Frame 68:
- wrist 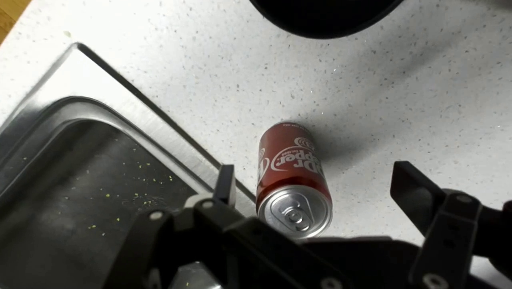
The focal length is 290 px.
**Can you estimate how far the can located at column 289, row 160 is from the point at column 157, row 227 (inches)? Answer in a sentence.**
From the point at column 157, row 227 to the can located at column 289, row 160 it is 5.6 inches.

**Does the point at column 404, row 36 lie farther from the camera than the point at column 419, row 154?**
no

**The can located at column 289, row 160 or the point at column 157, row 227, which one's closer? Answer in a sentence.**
Looking at the point at column 157, row 227 and the can located at column 289, row 160, the camera sits closer to the point at column 157, row 227.

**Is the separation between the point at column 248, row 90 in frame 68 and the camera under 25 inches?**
yes

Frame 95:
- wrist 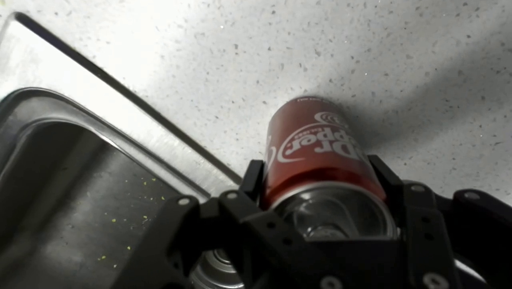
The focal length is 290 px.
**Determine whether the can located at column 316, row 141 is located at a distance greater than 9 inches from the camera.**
no

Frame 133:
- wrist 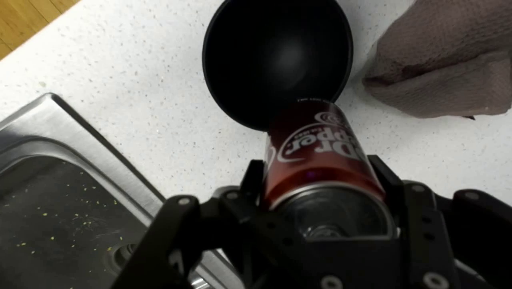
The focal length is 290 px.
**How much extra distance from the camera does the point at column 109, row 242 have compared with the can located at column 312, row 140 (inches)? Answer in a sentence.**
Depth-wise, the point at column 109, row 242 exceeds the can located at column 312, row 140 by 15.7 inches.

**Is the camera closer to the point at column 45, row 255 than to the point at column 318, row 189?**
no

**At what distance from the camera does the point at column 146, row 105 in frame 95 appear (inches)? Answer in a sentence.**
The z-distance from the camera to the point at column 146, row 105 in frame 95 is 8.4 inches.

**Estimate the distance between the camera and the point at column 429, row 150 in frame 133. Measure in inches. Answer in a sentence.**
The depth of the point at column 429, row 150 in frame 133 is 14.4 inches.

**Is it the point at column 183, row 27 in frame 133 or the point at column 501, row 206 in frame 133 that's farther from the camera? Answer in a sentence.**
Seen from the camera, of the point at column 183, row 27 in frame 133 and the point at column 501, row 206 in frame 133 the further one is the point at column 183, row 27 in frame 133.

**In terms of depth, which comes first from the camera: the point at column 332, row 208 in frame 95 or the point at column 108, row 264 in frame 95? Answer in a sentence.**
Of the point at column 108, row 264 in frame 95 and the point at column 332, row 208 in frame 95, the one nearer the lens is the point at column 332, row 208 in frame 95.

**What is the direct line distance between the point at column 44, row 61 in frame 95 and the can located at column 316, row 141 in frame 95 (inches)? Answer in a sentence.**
A string stretched from the point at column 44, row 61 in frame 95 to the can located at column 316, row 141 in frame 95 would measure 7.5 inches.

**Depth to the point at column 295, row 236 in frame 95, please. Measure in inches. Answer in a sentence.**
The camera is separated from the point at column 295, row 236 in frame 95 by 3.5 inches.

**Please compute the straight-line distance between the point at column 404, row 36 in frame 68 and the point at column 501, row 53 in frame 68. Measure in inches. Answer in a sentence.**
Measured in 3D, the distance from the point at column 404, row 36 in frame 68 to the point at column 501, row 53 in frame 68 is 3.4 inches.

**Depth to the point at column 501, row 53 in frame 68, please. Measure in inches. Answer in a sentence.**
The camera depth at the point at column 501, row 53 in frame 68 is 9.9 inches.

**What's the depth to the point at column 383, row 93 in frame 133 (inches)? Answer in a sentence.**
Looking through the camera, the point at column 383, row 93 in frame 133 is about 11.0 inches away.

